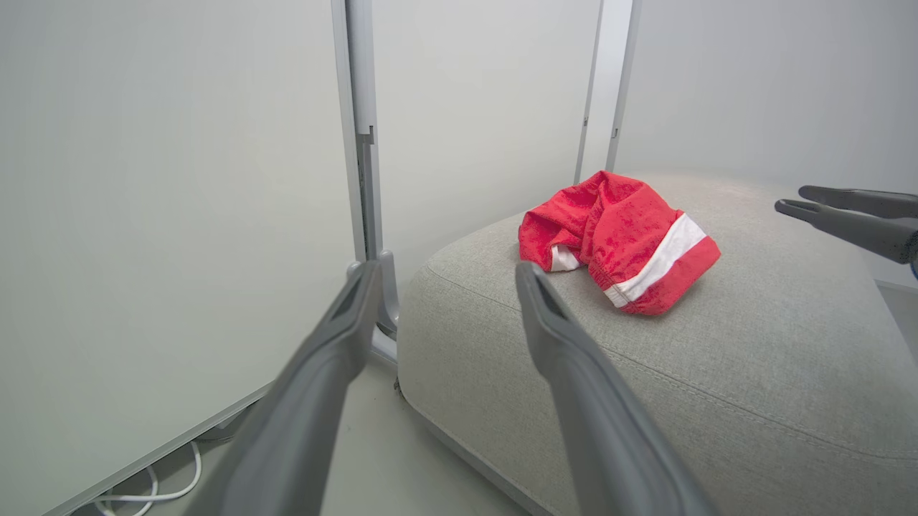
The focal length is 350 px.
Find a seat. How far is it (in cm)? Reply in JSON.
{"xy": [769, 371], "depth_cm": 27.7}
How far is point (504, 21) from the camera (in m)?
0.871
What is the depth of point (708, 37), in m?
1.015
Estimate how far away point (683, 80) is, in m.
1.094
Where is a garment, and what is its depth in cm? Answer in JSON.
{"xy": [607, 226], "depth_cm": 36.9}
